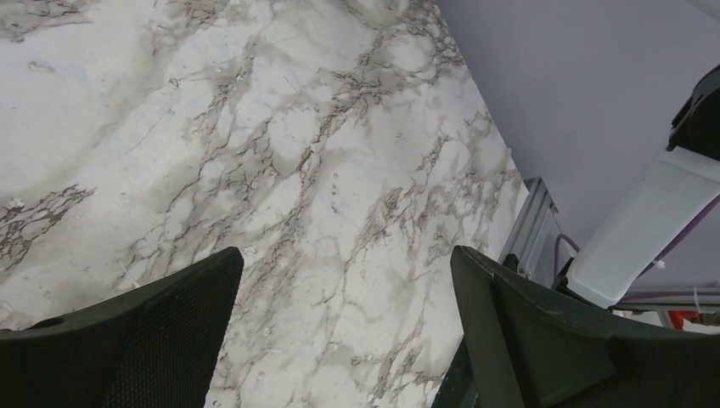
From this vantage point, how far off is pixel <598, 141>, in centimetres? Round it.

~63 centimetres

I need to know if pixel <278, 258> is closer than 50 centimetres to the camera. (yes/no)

Yes

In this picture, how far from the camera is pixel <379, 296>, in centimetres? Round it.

~39 centimetres

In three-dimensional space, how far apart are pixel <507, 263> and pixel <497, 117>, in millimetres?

~279 millimetres

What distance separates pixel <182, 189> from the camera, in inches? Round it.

~11 inches

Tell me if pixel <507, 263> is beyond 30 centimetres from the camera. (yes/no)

Yes

